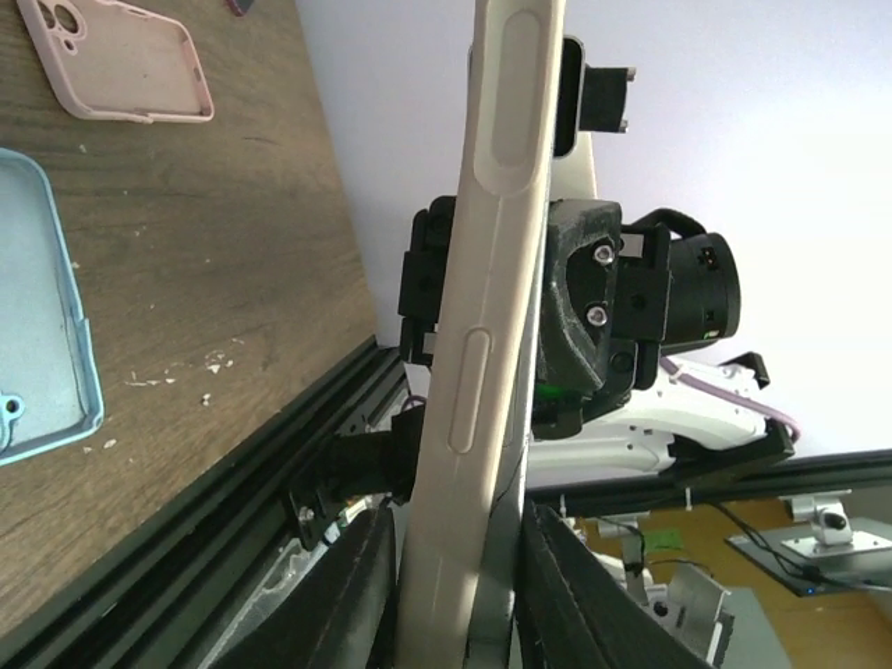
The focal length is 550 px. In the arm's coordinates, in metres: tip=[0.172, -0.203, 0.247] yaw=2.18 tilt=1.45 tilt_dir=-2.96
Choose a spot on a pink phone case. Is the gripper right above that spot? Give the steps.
Pink phone case: pixel (119, 62)
Spot straight below the gripper: left of the picture
Gap right in the picture ≈ 0.000 m
Gap up in the picture ≈ 0.350 m
Picture right, in the arm's axes = (cos(yaw), sin(yaw)) = (cos(2.18), sin(2.18)) = (-0.572, 0.820)
Picture up, in the arm's axes = (-sin(yaw), cos(yaw)) = (-0.820, -0.572)
Move = gap right × picture right + gap up × picture up = 0.000 × (-0.572, 0.820) + 0.350 × (-0.820, -0.572) = (-0.287, -0.200) m
Goal = tip + move = (0.172, -0.203) + (-0.287, -0.200) = (-0.115, -0.403) m
Distance to move = √((-0.287)² + (-0.200)²) = 0.350 m
Lined up (within 0.02 m)? 0.350 ≥ 0.02, so no
